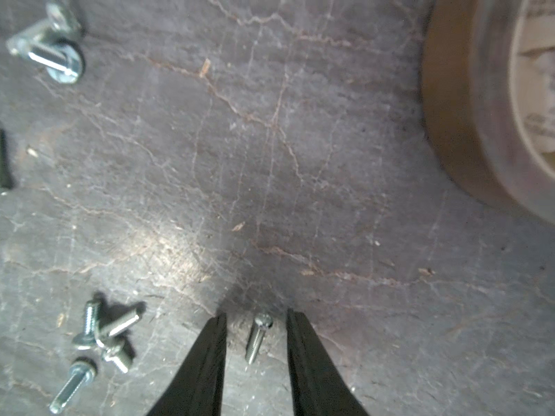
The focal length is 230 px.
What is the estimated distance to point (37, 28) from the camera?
65 mm

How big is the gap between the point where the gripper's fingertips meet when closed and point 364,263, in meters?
0.051

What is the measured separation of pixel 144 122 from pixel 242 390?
4.50 inches

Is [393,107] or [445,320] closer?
[393,107]

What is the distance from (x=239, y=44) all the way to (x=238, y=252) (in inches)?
2.75

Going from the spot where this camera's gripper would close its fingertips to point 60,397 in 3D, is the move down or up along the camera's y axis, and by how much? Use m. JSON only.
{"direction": "down", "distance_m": 0.022}

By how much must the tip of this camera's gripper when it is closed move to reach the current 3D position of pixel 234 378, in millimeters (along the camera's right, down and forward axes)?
(-12, 24, 10)

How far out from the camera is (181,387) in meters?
0.062

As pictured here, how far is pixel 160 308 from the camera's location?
0.095 m

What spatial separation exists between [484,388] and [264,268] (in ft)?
0.374

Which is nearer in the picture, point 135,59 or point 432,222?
point 135,59

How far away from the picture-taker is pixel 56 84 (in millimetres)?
74

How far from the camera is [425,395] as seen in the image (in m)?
0.115

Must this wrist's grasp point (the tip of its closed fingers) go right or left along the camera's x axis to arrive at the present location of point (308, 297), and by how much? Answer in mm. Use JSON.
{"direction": "right", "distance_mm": 20}

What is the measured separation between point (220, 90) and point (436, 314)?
0.395 feet

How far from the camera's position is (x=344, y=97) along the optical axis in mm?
83

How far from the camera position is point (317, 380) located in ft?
0.219

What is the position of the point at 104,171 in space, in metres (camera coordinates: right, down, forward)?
(-0.065, -0.013, 0.081)

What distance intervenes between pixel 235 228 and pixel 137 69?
0.204 feet

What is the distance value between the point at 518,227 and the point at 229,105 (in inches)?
4.67

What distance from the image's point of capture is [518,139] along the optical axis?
7.2cm

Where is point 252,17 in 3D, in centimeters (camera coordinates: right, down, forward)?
(-0.8, -5.9, 7.5)

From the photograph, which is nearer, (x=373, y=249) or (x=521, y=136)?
(x=521, y=136)

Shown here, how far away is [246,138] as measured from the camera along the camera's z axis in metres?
0.083

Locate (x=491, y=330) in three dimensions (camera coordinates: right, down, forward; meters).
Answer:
(0.090, 0.048, 0.110)
